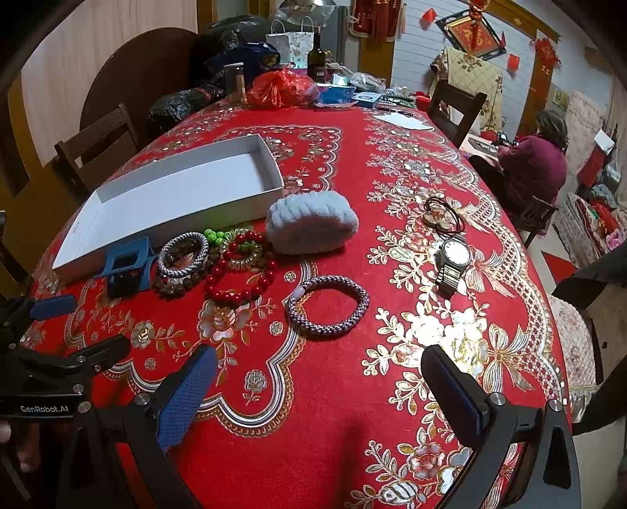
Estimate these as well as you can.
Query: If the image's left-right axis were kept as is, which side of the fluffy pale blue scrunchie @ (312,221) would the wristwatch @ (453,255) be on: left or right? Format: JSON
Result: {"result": "right"}
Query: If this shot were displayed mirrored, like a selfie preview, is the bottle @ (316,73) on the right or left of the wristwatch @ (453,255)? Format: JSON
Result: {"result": "right"}
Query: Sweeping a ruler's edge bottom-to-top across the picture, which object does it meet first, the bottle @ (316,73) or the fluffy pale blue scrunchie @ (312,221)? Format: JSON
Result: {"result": "the fluffy pale blue scrunchie"}
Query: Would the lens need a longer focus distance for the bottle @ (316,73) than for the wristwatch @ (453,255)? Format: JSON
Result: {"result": "yes"}
